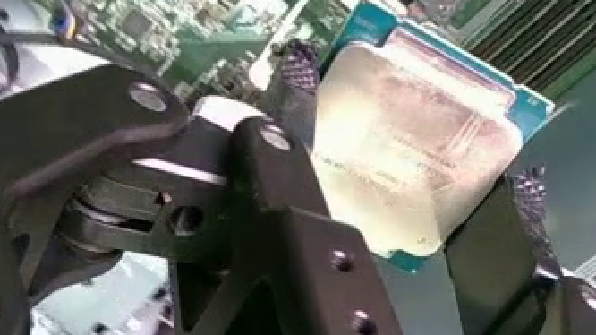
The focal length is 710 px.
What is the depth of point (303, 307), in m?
0.08
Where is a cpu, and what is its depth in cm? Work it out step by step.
Location: (416, 144)
Endpoints: (318, 91), (487, 191)
Size in the image = √((487 − 318)² + (191 − 91)²) = 196 px
Actual size ≈ 4.1 cm
Distance = focal length × actual size / size in the image = 710 × 4.1 / 196 = 14.9 cm
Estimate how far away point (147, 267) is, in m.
0.29
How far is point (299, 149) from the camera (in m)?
0.11
